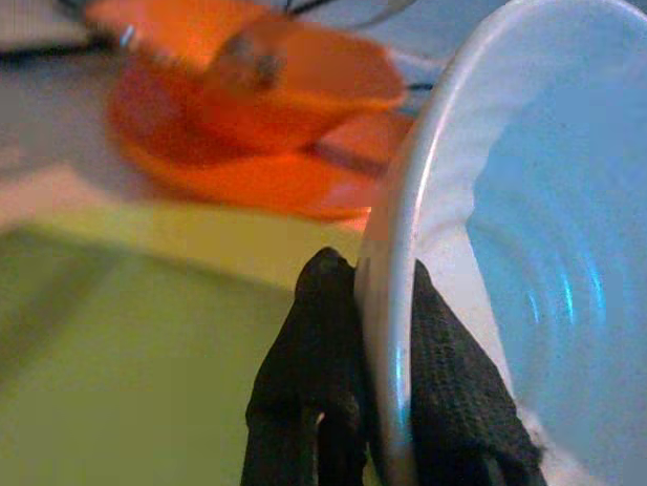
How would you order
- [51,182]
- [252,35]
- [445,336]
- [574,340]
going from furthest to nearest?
[252,35]
[51,182]
[574,340]
[445,336]

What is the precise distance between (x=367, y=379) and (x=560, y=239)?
115 mm

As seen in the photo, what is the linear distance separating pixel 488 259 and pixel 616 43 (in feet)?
0.23

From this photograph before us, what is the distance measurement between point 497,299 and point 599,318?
0.128 ft

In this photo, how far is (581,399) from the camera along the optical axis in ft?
0.47

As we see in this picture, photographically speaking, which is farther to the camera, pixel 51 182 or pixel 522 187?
pixel 51 182

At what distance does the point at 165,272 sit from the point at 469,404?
145mm

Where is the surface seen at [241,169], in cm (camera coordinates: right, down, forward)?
(-4.7, -4.2, 24.5)

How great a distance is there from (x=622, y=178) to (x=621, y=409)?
3.02 inches

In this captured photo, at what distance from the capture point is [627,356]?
0.477ft

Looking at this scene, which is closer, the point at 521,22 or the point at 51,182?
the point at 521,22

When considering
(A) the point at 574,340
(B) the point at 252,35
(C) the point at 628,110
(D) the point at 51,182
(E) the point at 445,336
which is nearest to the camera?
(E) the point at 445,336

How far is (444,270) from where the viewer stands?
0.13 metres

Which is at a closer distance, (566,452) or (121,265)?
(566,452)

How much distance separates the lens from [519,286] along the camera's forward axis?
5.81 inches

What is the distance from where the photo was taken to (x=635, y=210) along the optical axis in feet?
0.46

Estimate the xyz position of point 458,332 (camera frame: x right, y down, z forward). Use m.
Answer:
(0.021, 0.014, 0.065)

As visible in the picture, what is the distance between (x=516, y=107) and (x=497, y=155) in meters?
0.02

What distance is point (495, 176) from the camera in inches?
5.24

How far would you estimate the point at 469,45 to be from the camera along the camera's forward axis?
2.57 inches

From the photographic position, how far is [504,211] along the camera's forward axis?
0.14 m

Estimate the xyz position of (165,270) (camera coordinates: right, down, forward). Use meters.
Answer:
(-0.065, 0.011, 0.175)

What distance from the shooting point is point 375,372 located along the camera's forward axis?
0.06 meters
